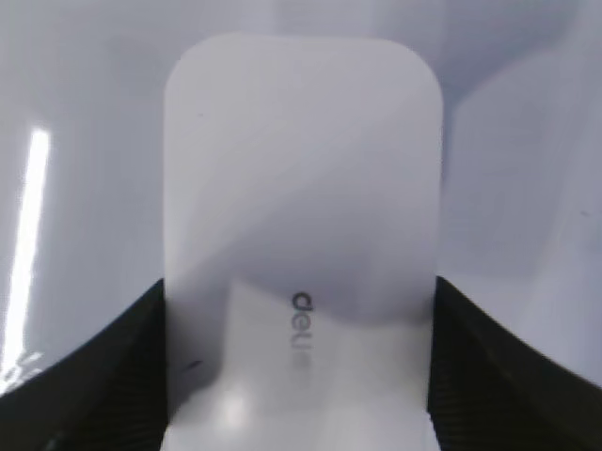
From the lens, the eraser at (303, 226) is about 4.2 inches away.
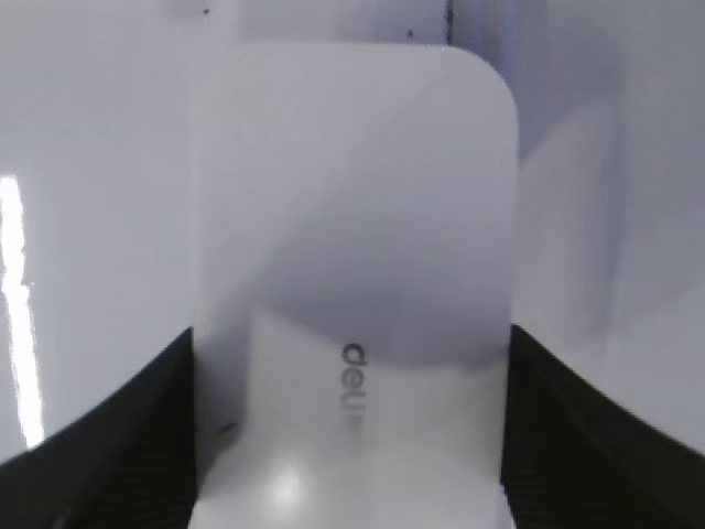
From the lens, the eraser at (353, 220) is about 4.1 inches away.
